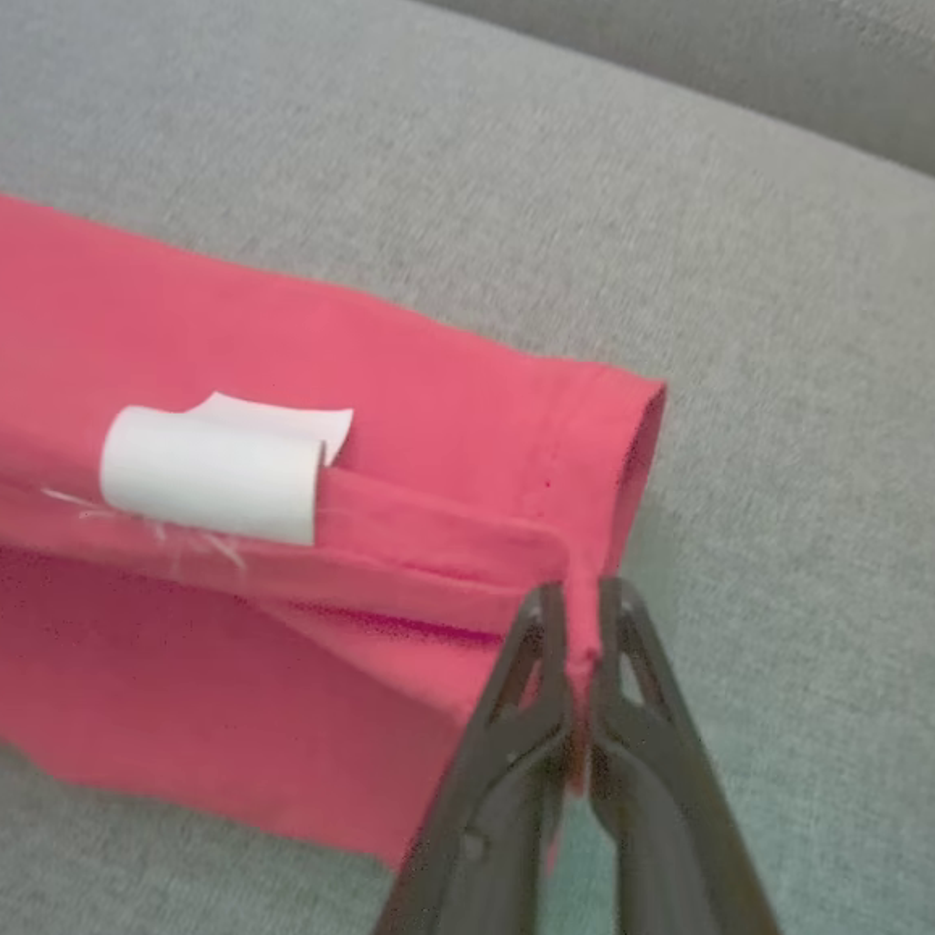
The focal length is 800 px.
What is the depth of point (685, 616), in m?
0.176
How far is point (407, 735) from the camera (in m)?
0.143
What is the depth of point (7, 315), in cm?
15.1
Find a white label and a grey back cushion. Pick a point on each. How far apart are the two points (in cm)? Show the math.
White label: at (217, 470), depth ≈ 10.1 cm
Grey back cushion: at (746, 12), depth ≈ 38.6 cm
Offset in the image plane ≈ 28.3 cm
Depth offset = 38.6 − 10.1 = 28.5 cm
Total distance = √(offset in the image plane² + depth offset²) = √(28.3² + 28.5²) = 40.2 cm
